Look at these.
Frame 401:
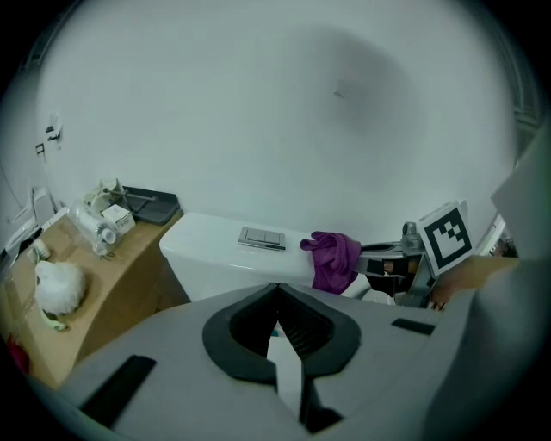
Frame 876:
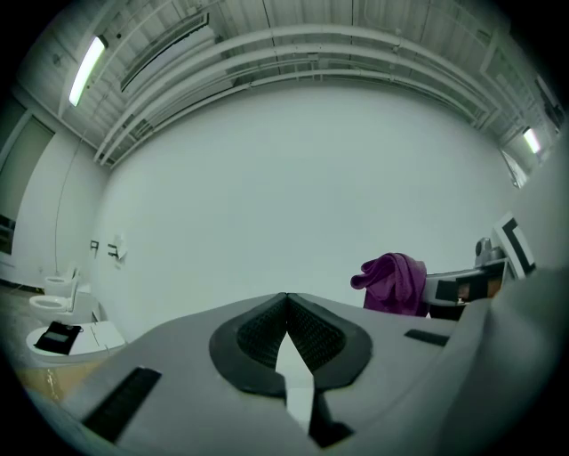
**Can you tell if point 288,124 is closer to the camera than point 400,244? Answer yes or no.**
no

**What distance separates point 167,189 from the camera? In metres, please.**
0.763 metres

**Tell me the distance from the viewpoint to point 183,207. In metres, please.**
0.676 metres

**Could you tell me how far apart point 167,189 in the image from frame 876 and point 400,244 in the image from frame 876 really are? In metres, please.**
1.412 metres

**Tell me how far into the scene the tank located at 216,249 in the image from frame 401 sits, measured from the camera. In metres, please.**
0.211 metres

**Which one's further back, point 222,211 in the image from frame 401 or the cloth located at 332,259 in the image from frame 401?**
point 222,211 in the image from frame 401

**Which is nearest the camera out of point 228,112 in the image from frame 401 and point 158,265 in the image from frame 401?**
point 228,112 in the image from frame 401

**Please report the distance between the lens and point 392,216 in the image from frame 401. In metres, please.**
0.375 metres

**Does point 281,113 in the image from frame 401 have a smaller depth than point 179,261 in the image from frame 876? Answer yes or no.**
yes

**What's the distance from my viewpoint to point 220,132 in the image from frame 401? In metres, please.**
0.270 metres

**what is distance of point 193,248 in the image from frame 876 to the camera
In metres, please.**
0.582 metres

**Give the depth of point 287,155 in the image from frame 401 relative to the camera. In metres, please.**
0.300 metres

